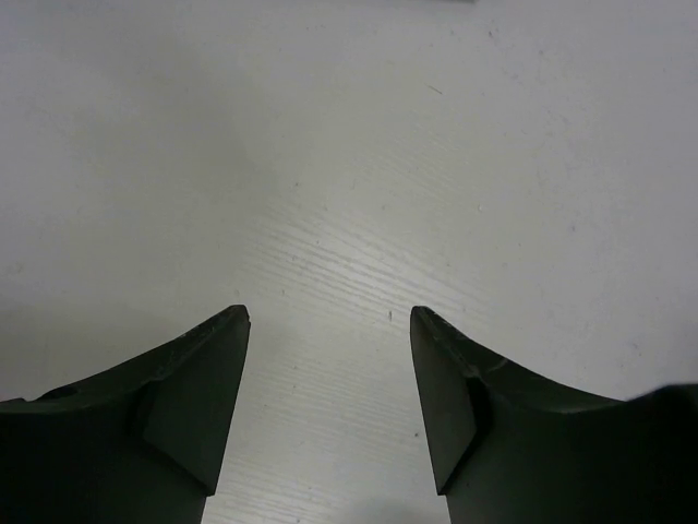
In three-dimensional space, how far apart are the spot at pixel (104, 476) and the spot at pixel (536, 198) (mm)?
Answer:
280 mm
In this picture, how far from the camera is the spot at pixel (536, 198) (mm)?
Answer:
280 mm
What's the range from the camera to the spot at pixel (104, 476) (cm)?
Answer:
6.2 cm
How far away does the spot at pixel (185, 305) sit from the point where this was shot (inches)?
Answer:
8.3 in
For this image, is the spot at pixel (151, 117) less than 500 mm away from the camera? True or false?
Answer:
true
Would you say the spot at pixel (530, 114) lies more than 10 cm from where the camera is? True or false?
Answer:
true
